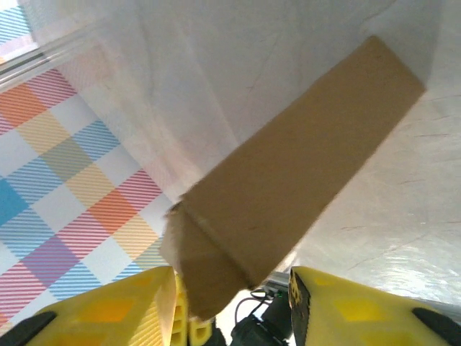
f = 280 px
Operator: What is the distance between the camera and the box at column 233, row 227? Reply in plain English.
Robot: The box at column 233, row 227 lies at roughly 10.3 centimeters from the camera.
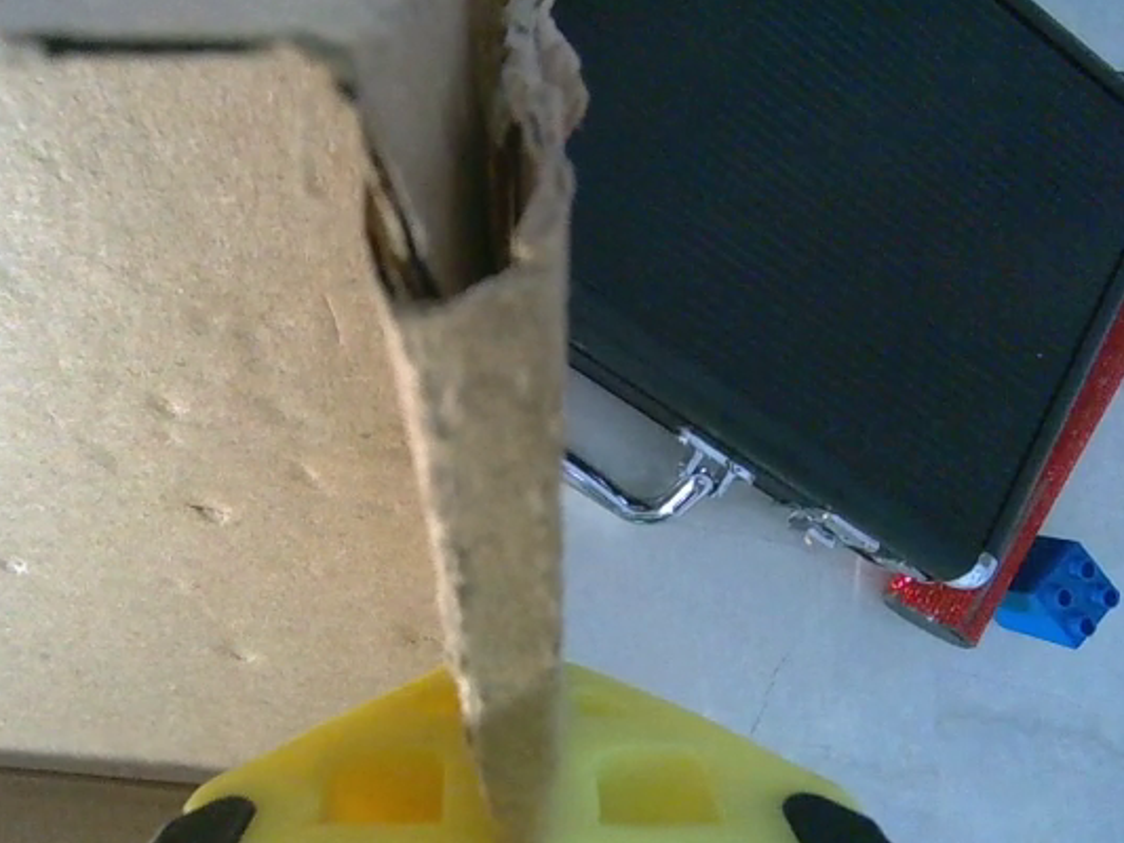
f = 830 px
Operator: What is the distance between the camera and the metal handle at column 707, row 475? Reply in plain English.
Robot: The metal handle at column 707, row 475 lies at roughly 30.9 centimeters from the camera.
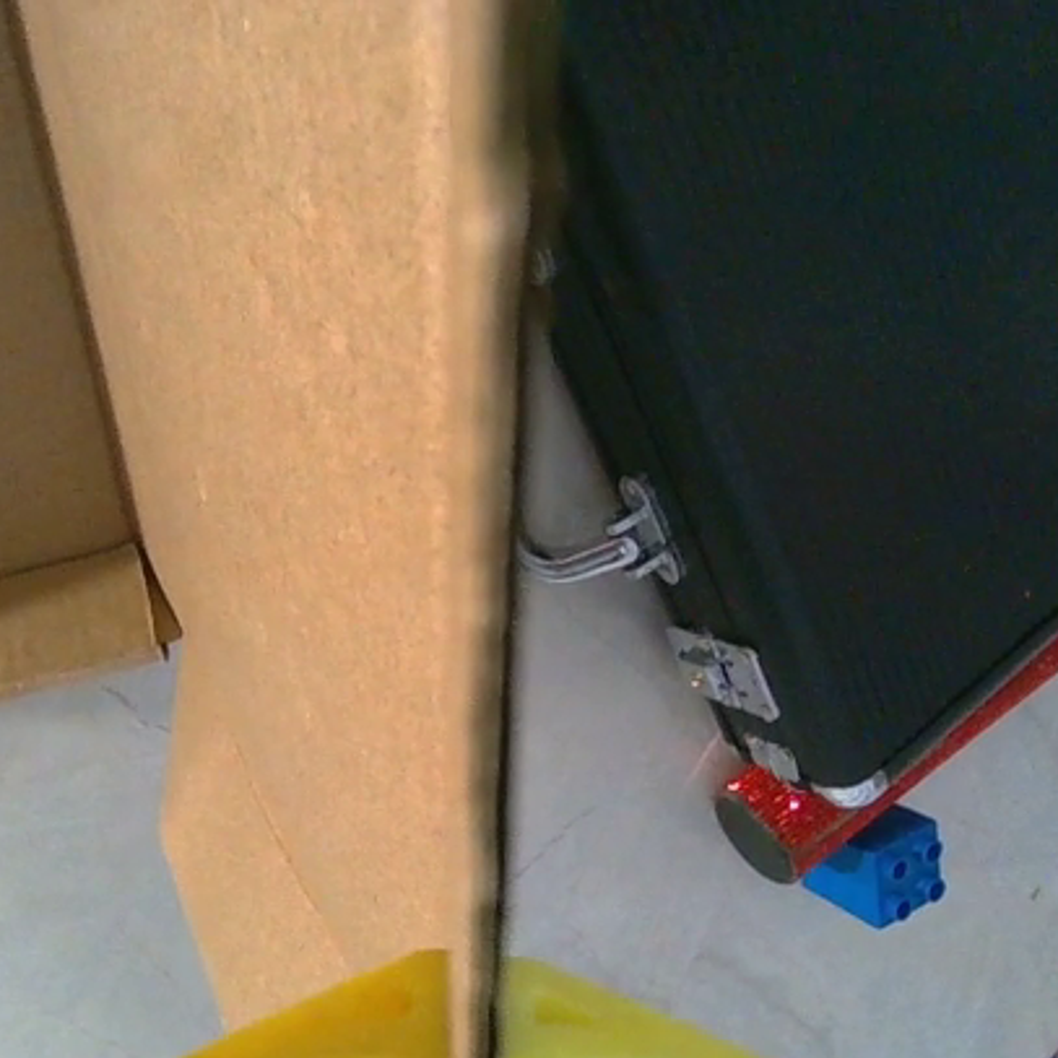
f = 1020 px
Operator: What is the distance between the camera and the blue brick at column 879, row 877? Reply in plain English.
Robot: The blue brick at column 879, row 877 lies at roughly 35.2 centimeters from the camera.
